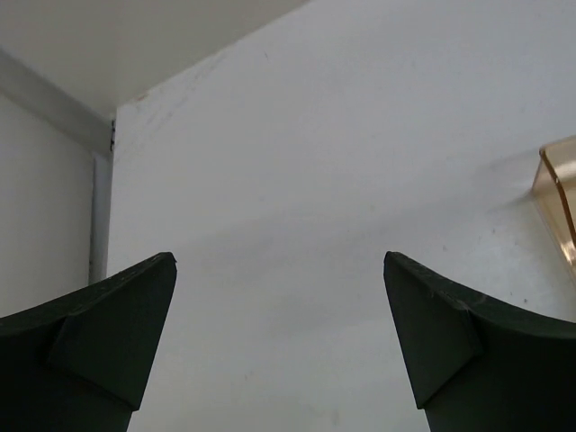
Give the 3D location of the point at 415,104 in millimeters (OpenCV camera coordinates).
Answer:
(137, -127, 384)

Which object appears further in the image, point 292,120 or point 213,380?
point 292,120

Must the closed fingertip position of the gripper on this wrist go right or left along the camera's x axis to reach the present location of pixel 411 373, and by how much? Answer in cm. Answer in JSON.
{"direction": "right", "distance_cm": 4.7}

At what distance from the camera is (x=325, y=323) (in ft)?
1.106

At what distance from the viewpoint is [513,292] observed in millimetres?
285

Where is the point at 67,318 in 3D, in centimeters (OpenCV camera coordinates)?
(-5.2, 2.3, 8.2)

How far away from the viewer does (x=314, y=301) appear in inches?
13.75

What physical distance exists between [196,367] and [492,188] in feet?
1.135

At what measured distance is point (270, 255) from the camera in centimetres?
38.9

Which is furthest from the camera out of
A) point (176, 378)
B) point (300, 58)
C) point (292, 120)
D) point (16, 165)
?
point (16, 165)

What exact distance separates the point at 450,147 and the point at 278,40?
0.306m

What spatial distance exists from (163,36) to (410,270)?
1.802 feet

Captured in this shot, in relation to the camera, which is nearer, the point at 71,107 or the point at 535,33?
the point at 535,33

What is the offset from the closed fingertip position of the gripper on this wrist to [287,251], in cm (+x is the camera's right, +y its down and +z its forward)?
(0.2, 1.7, 23.2)

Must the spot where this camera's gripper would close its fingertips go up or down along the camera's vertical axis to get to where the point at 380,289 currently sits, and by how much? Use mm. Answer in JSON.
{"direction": "down", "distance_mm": 48}

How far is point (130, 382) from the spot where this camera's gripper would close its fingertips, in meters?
0.069

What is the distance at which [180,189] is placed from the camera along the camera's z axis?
1.587 feet

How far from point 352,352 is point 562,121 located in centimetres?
28.4

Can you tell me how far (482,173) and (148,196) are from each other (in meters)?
0.422

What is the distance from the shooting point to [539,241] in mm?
290

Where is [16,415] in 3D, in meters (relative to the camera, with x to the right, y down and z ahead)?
(-0.054, 0.038, 0.068)

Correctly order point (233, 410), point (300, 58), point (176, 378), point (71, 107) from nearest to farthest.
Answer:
point (233, 410)
point (176, 378)
point (300, 58)
point (71, 107)

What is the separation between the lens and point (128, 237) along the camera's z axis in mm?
491

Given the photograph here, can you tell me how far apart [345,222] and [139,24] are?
41.5 cm

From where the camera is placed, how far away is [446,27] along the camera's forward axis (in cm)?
40.4

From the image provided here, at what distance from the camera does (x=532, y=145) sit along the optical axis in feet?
1.051

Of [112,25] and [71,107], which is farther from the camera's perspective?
[71,107]
